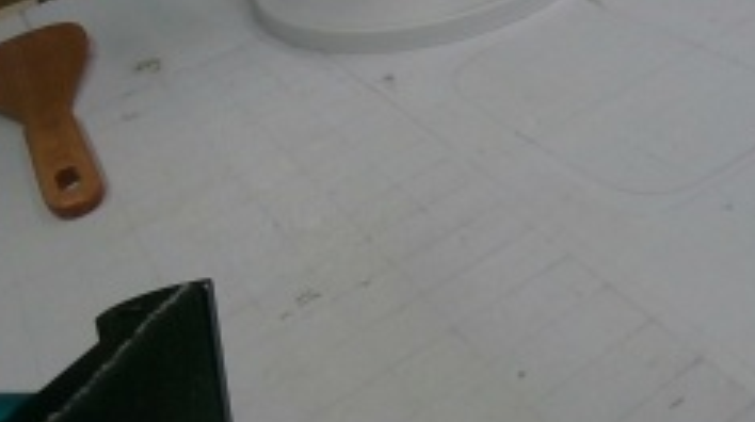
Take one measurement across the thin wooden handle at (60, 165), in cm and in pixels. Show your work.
Physical span ≈ 2.5 cm
Endpoints: (38, 174), (91, 154)
Span in pixels = √((91 - 38)² + (174 - 154)²) = 57 px
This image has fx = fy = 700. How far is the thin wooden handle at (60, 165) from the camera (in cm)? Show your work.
Depth = focal length · physical span / span in pixels = 700 · 2.5 / 57 = 30.7 cm
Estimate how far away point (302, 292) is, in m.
0.245
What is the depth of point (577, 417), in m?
0.193
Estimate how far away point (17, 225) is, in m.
0.303
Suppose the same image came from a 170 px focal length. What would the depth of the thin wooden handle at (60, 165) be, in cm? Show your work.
Depth = focal length · physical span / span in pixels = 170 · 2.5 / 57 = 7.5 cm
